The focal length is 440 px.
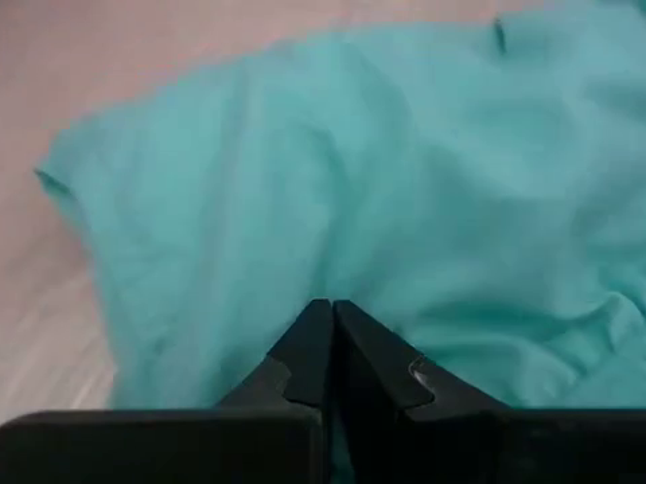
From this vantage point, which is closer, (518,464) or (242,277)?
(518,464)

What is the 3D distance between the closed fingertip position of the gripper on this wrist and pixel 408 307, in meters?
0.027

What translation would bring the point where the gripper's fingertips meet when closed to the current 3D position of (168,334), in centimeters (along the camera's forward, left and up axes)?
(1.0, 4.5, -0.6)

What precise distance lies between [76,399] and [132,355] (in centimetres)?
3.5

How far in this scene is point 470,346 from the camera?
122 mm

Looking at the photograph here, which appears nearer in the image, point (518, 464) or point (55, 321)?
point (518, 464)

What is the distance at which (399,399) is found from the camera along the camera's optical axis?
61 mm

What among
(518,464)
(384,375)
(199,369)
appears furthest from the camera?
(199,369)

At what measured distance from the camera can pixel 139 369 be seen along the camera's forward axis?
11.5cm

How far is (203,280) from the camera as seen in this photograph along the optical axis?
12.4 centimetres

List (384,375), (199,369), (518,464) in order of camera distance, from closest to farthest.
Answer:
1. (518,464)
2. (384,375)
3. (199,369)

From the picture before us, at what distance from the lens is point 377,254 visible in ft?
0.431

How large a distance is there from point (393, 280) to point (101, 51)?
231 millimetres

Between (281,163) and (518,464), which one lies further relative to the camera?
(281,163)

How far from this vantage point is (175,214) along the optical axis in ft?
0.446

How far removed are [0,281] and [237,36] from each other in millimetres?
192

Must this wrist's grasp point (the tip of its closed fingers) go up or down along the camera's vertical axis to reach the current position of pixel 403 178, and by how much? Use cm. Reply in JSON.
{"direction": "up", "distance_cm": 4.1}

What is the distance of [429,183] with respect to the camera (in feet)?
0.467

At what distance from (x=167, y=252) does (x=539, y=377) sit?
0.111 meters

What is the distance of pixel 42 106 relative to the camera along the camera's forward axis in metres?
0.217

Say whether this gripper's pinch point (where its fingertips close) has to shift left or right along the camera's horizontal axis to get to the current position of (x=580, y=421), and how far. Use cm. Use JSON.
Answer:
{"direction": "right", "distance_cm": 1.9}

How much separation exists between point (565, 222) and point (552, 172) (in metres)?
0.018

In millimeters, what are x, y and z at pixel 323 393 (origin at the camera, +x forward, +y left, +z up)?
(64, 0, -22)

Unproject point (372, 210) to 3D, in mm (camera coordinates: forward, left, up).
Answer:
(138, -15, 10)

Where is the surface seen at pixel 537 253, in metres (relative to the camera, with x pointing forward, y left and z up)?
(0.135, -0.064, -0.003)

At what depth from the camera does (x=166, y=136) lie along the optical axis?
0.491ft

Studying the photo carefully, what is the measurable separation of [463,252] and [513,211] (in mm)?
21
